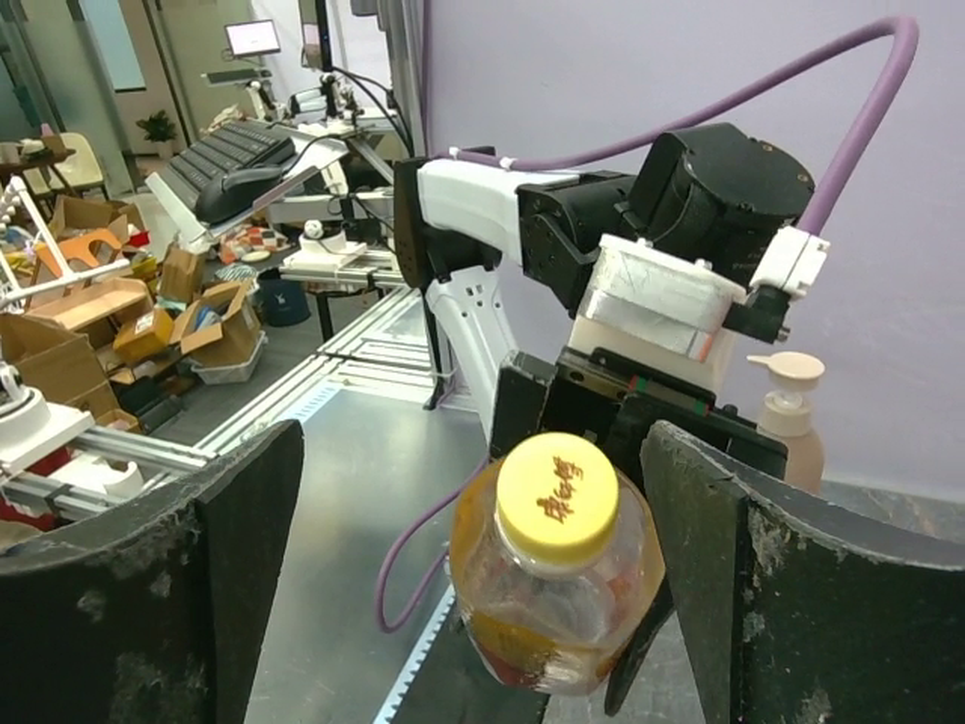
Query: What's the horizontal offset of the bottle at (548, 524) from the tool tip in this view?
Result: right 1.8 cm
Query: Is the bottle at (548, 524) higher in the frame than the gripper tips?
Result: no
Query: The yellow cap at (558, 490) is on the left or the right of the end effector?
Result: right
